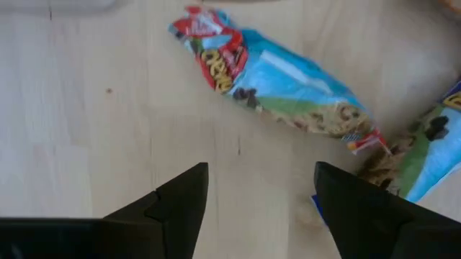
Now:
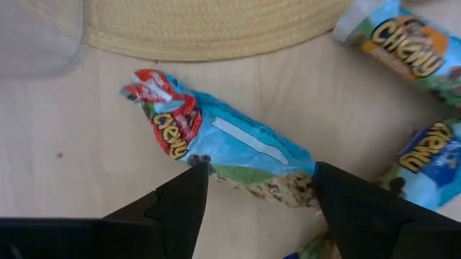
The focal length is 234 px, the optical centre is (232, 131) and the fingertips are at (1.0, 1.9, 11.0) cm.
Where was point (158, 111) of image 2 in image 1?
[206, 46]
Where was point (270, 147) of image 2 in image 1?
[315, 79]
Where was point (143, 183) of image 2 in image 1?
[186, 121]
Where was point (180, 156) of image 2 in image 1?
[226, 90]
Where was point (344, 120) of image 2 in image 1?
[388, 63]
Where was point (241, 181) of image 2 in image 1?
[286, 112]
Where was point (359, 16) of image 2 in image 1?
out of view
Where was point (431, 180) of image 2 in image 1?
out of view
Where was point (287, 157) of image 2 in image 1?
[332, 89]
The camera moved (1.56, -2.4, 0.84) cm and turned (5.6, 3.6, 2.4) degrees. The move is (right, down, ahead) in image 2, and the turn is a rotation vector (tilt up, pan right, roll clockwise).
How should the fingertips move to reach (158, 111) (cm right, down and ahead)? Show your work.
In image 1: (206, 46)
Lens distortion: small
With the camera's turn undone = (206, 46) rotated by (-5.6, -3.6, -2.4) degrees = (189, 72)
Parallax in y = 72 - 111 = -39 px
Pixels from centre = 72 - 131 = -59 px
Depth = (focal length * move down - pixels from centre * move ahead) / parallax = (234 * (-2.4) - (-59) * 0.84) / (-39) = (-561.6 - (-49.56)) / (-39) = -512.04 / (-39) = 13.1 cm
Right of the camera = (x - centre x) * depth / focal length = (158 - 232) * 13.1 / 234 = -4.1 cm
Down from the camera = (y - centre y) * depth / focal length = (111 - 131) * 13.1 / 234 = -1.1 cm
Offset = (right, down, depth) - fingertips = (-4.1, -1.1, 13.1) - (1.0, 1.9, 11.0) = (-5.1, -3.0, 2.1) cm
Between the fingers? no
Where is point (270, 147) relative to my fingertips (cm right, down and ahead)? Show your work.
In image 1: (315, 79)
Lens distortion: small
With the camera's turn undone = (315, 79) rotated by (-5.6, -3.6, -2.4) degrees = (296, 100)
Parallax in y = 100 - 147 = -47 px
Pixels from centre = 100 - 131 = -31 px
Depth = (focal length * move down - pixels from centre * move ahead) / parallax = (234 * (-2.4) - (-31) * 0.84) / (-47) = (-561.6 - (-26.04)) / (-47) = -535.56 / (-47) = 11.4 cm
Right of the camera = (x - centre x) * depth / focal length = (270 - 232) * 11.4 / 234 = 1.9 cm
Down from the camera = (y - centre y) * depth / focal length = (147 - 131) * 11.4 / 234 = 0.8 cm
Offset = (right, down, depth) - fingertips = (1.9, 0.8, 11.4) - (1.0, 1.9, 11.0) = (0.9, -1.1, 0.4) cm
Between the fingers? maybe
